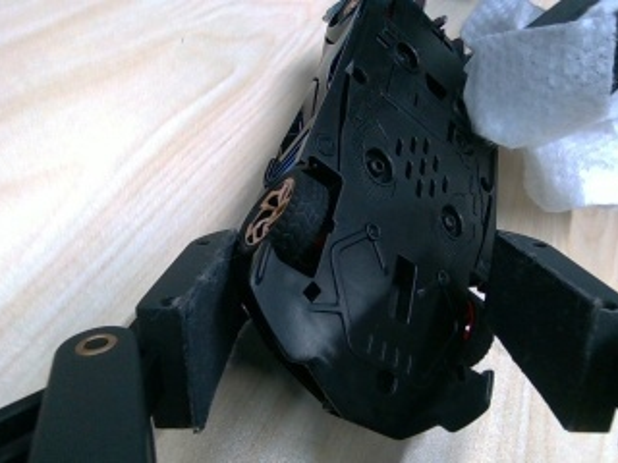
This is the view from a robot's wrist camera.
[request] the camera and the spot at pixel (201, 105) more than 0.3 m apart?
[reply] Nope
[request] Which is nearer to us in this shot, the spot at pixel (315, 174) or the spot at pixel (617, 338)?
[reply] The spot at pixel (617, 338)
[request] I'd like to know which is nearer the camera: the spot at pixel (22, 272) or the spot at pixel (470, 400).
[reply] The spot at pixel (470, 400)
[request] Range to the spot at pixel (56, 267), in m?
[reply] 0.108 m
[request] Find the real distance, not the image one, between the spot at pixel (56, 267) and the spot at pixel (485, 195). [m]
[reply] 0.111 m
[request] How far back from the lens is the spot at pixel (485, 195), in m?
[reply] 0.105 m
